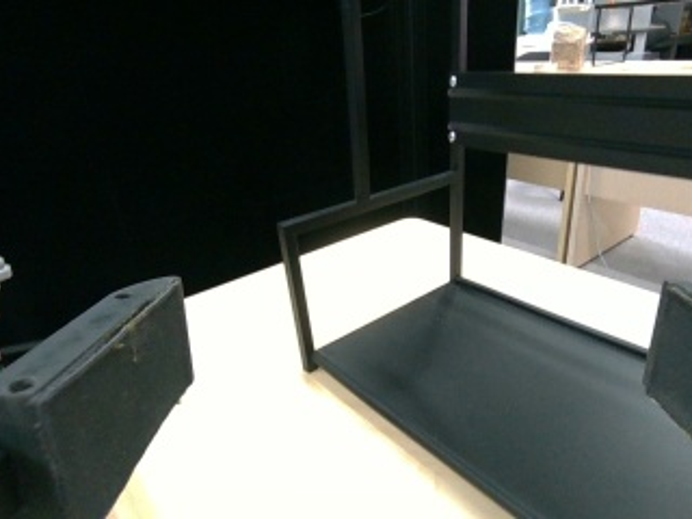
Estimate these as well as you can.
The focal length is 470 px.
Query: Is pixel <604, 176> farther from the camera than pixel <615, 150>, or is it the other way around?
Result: pixel <604, 176>
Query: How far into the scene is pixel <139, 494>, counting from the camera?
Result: about 31.0 centimetres
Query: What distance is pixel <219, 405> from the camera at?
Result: about 38.0 centimetres
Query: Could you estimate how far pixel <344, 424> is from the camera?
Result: about 34.8 centimetres
